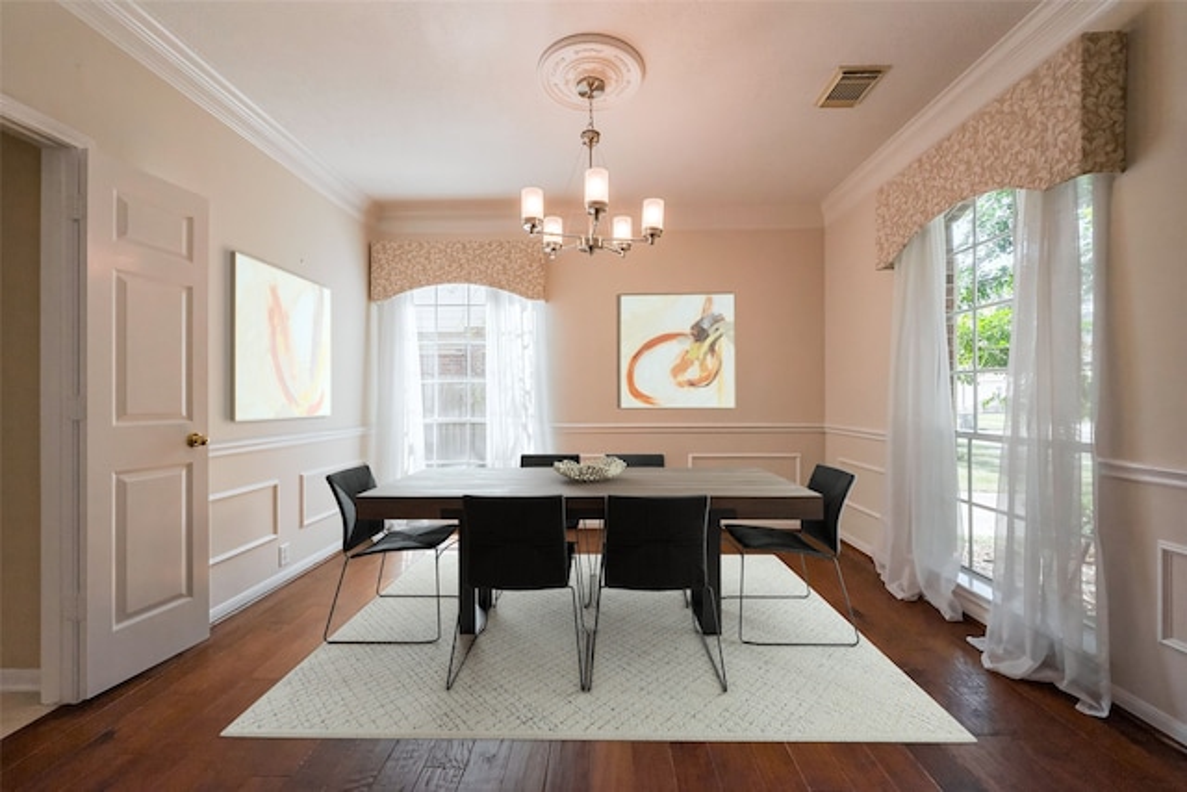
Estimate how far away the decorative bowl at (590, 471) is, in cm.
281.9
